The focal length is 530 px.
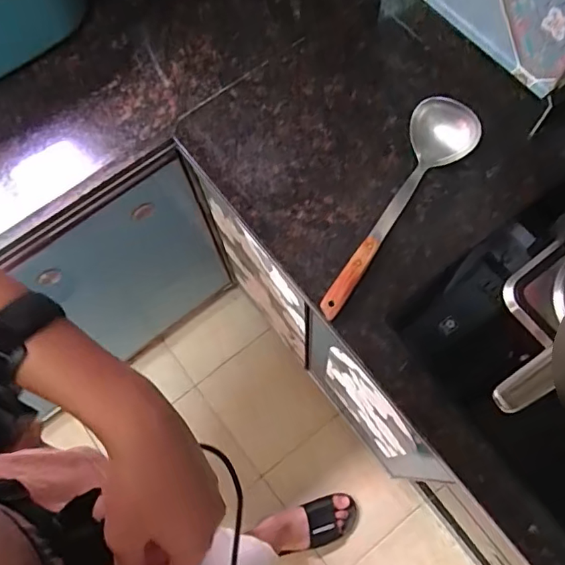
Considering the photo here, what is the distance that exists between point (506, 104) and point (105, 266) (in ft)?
3.96

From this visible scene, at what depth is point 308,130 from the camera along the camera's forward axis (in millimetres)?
761

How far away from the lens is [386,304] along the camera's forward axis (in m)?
0.67

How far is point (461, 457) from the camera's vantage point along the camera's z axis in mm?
606

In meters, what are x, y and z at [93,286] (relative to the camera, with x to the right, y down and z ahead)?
(-0.565, 0.013, 1.578)

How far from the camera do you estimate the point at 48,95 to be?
81.9cm

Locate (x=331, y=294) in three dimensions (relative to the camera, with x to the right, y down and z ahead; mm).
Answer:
(62, 14, 659)

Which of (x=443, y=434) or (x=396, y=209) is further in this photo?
(x=396, y=209)

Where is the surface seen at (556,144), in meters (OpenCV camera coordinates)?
(0.377, -0.189, 0.725)

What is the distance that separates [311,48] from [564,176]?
411 millimetres

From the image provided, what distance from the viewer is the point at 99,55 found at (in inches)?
32.50

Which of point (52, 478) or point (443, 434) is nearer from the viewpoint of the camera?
point (52, 478)

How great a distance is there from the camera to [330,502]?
1.28 m

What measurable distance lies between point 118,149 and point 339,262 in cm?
36.2

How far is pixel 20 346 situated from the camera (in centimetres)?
32.4

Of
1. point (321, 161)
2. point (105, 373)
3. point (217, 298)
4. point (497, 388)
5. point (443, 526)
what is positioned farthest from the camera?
point (217, 298)

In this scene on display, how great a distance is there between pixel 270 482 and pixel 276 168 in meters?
0.88

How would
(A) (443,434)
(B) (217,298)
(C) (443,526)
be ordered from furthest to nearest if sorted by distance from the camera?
(B) (217,298) → (C) (443,526) → (A) (443,434)

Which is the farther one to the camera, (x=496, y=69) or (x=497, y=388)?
(x=496, y=69)

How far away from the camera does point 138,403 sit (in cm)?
34.2

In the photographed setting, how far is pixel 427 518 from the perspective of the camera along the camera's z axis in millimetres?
1265

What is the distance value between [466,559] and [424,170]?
3.217 ft

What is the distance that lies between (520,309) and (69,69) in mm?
743
